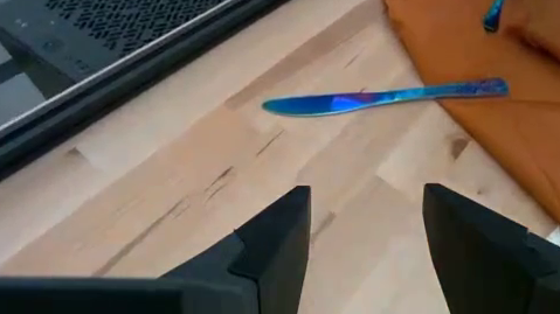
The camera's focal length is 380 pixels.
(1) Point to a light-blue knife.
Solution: column 386, row 99
